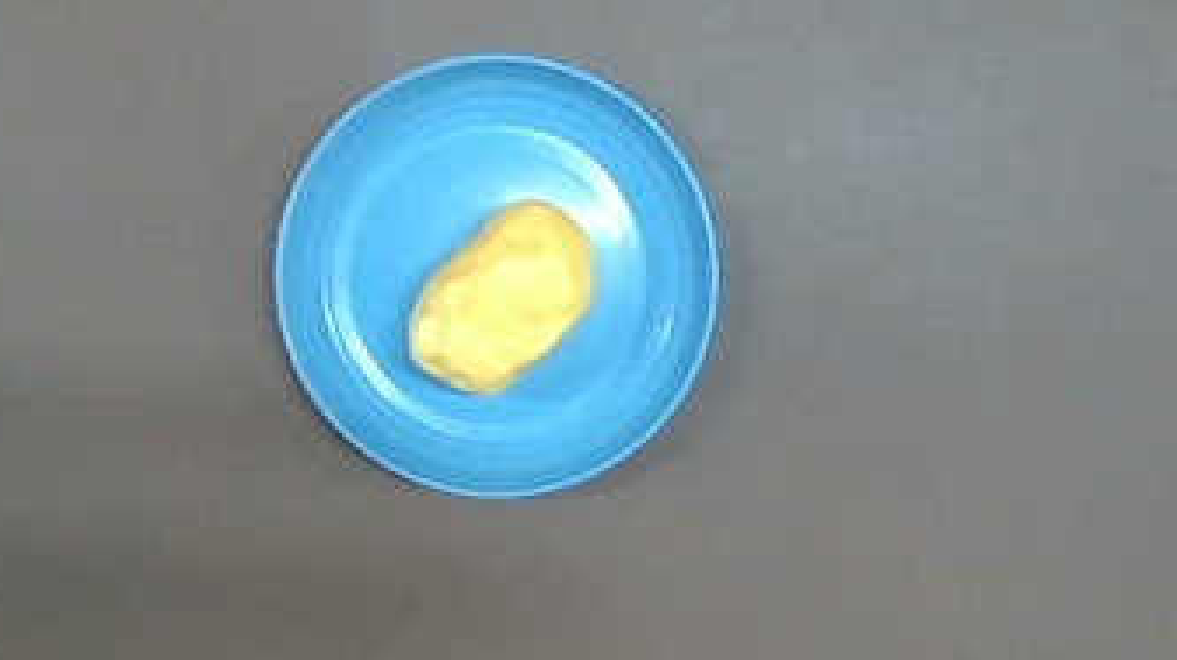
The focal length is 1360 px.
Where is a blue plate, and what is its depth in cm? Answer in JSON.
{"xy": [473, 134], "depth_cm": 62.0}
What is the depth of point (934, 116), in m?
0.629
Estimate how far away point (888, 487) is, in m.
0.643
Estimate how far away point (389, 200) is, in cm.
62.1
